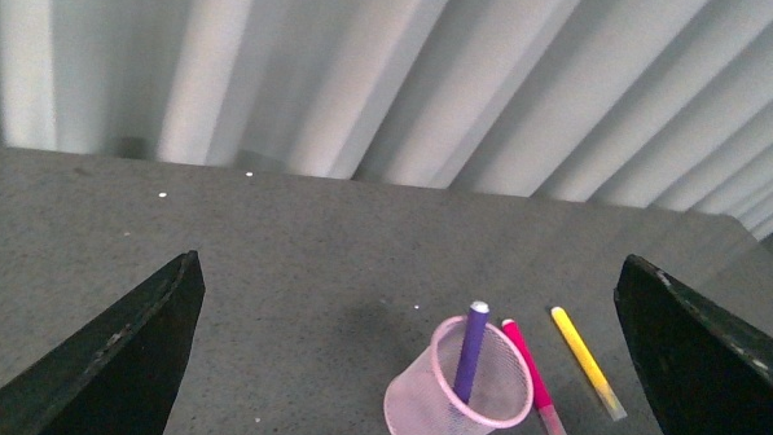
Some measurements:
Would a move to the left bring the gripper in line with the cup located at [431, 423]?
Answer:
No.
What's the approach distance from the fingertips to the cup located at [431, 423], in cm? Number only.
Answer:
16.9
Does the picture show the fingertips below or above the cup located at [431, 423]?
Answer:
Above.
